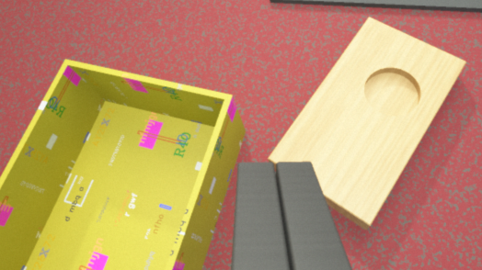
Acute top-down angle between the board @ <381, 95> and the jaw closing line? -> 53 degrees.
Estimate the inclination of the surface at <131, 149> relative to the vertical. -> 90 degrees.
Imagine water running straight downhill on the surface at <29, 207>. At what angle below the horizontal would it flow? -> 90 degrees.
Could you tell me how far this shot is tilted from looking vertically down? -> 22 degrees.
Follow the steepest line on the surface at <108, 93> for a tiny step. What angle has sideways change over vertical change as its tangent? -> 0 degrees.
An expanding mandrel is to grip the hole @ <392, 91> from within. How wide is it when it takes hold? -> 1.1 inches.
